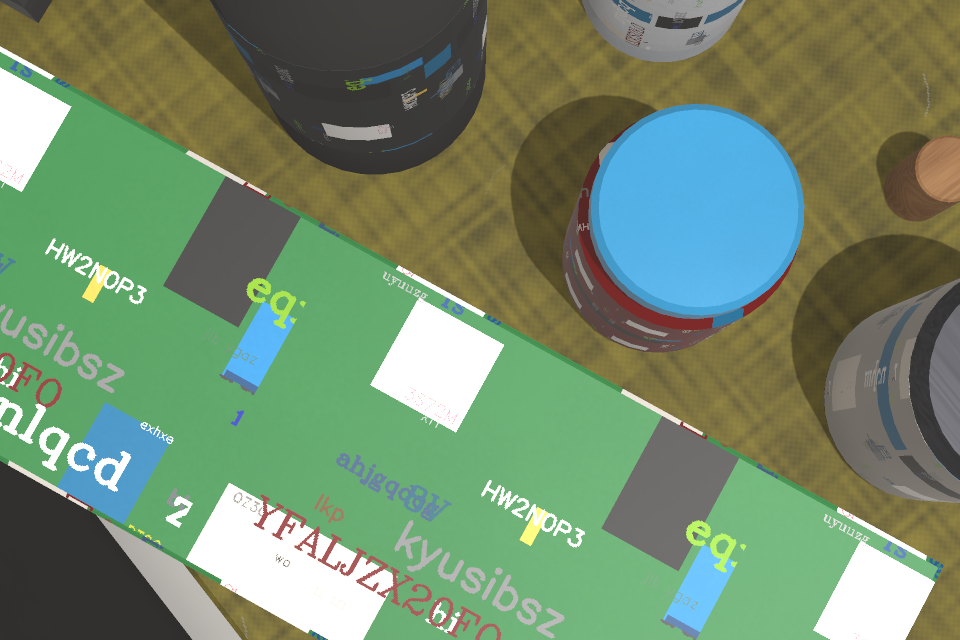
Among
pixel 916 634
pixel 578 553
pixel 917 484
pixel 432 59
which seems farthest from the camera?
pixel 916 634

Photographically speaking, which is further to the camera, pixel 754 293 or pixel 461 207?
pixel 461 207

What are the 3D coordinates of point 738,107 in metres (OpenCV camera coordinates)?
(0.088, -0.072, 0.582)

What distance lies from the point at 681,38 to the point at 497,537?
329mm

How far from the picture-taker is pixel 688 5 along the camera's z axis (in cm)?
51.2

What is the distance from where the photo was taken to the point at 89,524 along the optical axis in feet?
4.408

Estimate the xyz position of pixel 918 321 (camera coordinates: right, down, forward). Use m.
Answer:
(0.119, 0.000, 0.464)

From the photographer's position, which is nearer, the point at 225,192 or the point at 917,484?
the point at 225,192

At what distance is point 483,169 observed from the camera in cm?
58.0

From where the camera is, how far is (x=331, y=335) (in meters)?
0.255

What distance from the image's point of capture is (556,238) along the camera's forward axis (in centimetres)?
57.8

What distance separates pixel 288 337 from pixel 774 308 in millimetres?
345

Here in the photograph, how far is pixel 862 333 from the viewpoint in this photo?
54.2 cm

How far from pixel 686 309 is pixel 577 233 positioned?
0.045 meters

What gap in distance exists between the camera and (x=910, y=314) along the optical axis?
483 mm

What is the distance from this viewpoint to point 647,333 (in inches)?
19.99

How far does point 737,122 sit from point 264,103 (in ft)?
0.611
